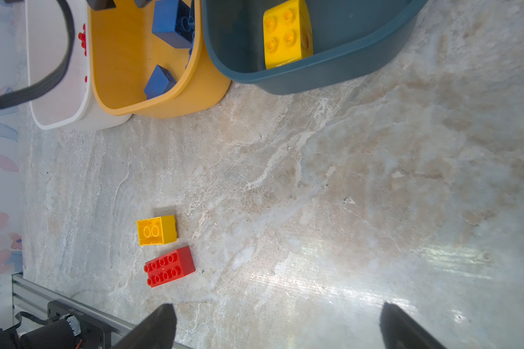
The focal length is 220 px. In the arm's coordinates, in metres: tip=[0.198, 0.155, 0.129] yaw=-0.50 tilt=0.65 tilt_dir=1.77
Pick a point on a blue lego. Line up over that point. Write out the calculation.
Blue lego: pixel (161, 82)
Spot straight below the gripper: (332, 251)
Offset right in the image: about -0.198 m
Offset up in the image: about 0.178 m
Image right, in the arm's axes = (cos(yaw), sin(yaw)) = (cos(-0.50), sin(-0.50)) = (0.878, -0.479)
Image up, in the arm's axes = (-sin(yaw), cos(yaw)) = (0.479, 0.878)
Move = offset right * image right + offset up * image up = -0.198 * (0.878, -0.479) + 0.178 * (0.479, 0.878) = (-0.089, 0.251) m
Goal = tip + move = (0.198, 0.155) + (-0.089, 0.251) = (0.109, 0.406) m
Length of the move = sqrt((-0.089)^2 + 0.251^2) = 0.266 m
Already lined up (within 0.02 m)? 0.266 >= 0.02, so no
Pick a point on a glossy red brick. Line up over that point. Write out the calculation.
Glossy red brick: pixel (172, 265)
Spot straight below the gripper: (332, 251)
Offset right in the image: about -0.189 m
Offset up in the image: about -0.030 m
Image right, in the arm's axes = (cos(yaw), sin(yaw)) = (cos(-0.50), sin(-0.50)) = (0.878, -0.479)
Image up, in the arm's axes = (-sin(yaw), cos(yaw)) = (0.479, 0.878)
Move = offset right * image right + offset up * image up = -0.189 * (0.878, -0.479) + (-0.030) * (0.479, 0.878) = (-0.180, 0.064) m
Goal = tip + move = (0.198, 0.155) + (-0.180, 0.064) = (0.018, 0.219) m
Length of the move = sqrt((-0.180)^2 + 0.064^2) = 0.191 m
Already lined up (within 0.02 m)? 0.191 >= 0.02, so no
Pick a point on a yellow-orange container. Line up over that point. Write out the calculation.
Yellow-orange container: pixel (127, 50)
Spot straight below the gripper: (332, 251)
Offset right in the image: about -0.245 m
Offset up in the image: about 0.221 m
Image right, in the arm's axes = (cos(yaw), sin(yaw)) = (cos(-0.50), sin(-0.50)) = (0.878, -0.479)
Image up, in the arm's axes = (-sin(yaw), cos(yaw)) = (0.479, 0.878)
Move = offset right * image right + offset up * image up = -0.245 * (0.878, -0.479) + 0.221 * (0.479, 0.878) = (-0.109, 0.311) m
Goal = tip + move = (0.198, 0.155) + (-0.109, 0.311) = (0.089, 0.466) m
Length of the move = sqrt((-0.109)^2 + 0.311^2) = 0.330 m
Already lined up (within 0.02 m)? 0.330 >= 0.02, so no
